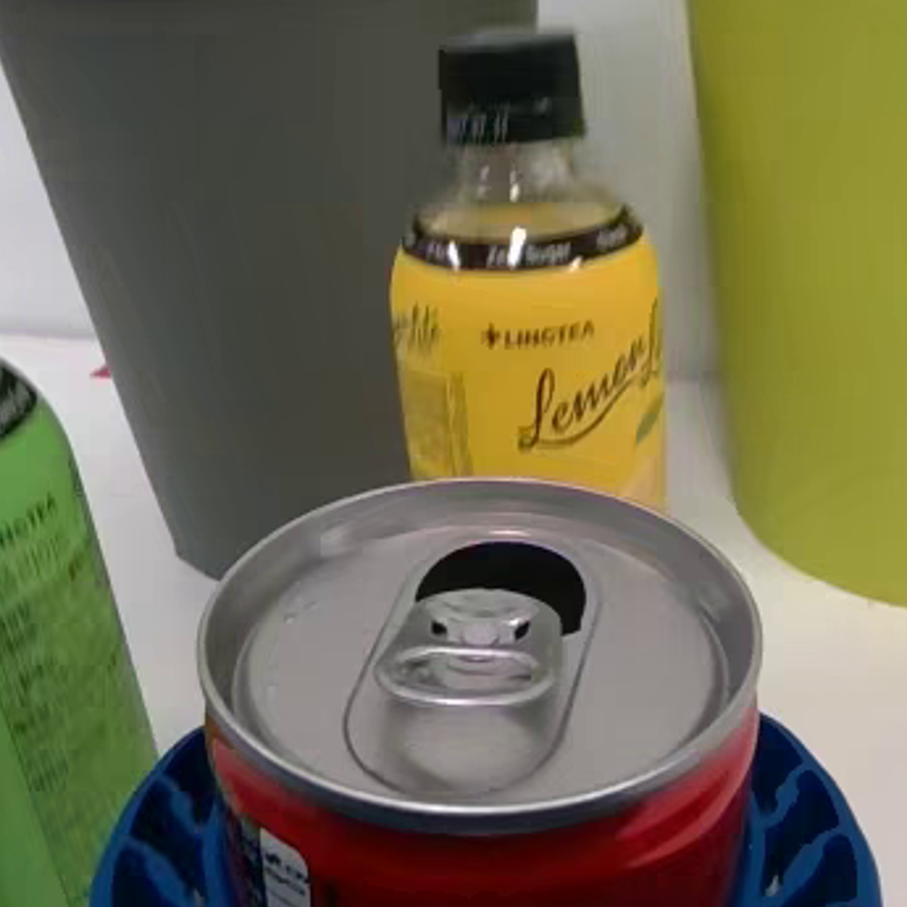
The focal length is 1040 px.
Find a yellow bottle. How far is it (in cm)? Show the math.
Location: (527, 308)
Edges: (395, 268), (655, 268)
Span in pixels = 655 − 395 = 260 px
Physical span ≈ 5.8 cm
Depth = focal length × physical span / span in pixels = 1040 × 5.8 / 260 = 23.2 cm
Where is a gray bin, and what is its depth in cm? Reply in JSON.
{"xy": [232, 198], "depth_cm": 31.7}
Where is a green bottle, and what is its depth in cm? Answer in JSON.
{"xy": [1, 713], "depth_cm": 16.7}
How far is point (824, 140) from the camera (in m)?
0.301
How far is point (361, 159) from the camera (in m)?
0.316
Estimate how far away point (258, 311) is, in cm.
33.6
